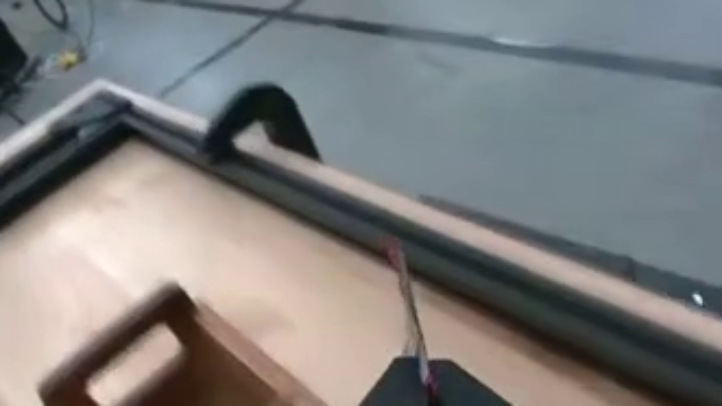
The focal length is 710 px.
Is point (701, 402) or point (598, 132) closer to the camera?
point (701, 402)

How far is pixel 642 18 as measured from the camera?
7.274 feet

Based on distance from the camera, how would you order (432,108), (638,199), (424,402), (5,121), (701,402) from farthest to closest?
(5,121)
(432,108)
(638,199)
(701,402)
(424,402)

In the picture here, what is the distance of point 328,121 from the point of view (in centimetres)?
238.6

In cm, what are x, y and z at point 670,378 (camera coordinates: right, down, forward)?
(10.6, 6.0, 24.0)

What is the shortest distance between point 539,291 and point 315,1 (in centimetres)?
316.3

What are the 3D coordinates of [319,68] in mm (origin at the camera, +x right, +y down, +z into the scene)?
(-156, -498, 2711)

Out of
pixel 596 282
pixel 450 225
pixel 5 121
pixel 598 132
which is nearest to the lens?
pixel 596 282

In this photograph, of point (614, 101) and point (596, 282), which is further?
point (614, 101)

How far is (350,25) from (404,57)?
0.493 meters

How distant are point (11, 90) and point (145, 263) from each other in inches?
142.66

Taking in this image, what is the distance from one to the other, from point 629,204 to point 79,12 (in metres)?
3.895

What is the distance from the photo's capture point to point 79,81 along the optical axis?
3535 millimetres

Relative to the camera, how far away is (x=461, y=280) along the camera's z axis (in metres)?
0.312

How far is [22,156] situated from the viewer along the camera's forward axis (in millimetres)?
594

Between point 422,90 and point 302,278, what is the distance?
2.012 meters

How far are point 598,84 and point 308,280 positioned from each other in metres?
1.828

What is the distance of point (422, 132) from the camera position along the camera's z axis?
2.132 m

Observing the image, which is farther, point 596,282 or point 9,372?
point 9,372

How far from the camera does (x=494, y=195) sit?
5.853 ft

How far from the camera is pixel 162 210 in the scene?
0.480 meters

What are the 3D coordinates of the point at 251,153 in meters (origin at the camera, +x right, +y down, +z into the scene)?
(-0.071, -0.031, 0.466)

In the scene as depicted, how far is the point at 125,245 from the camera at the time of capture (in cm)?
46.4
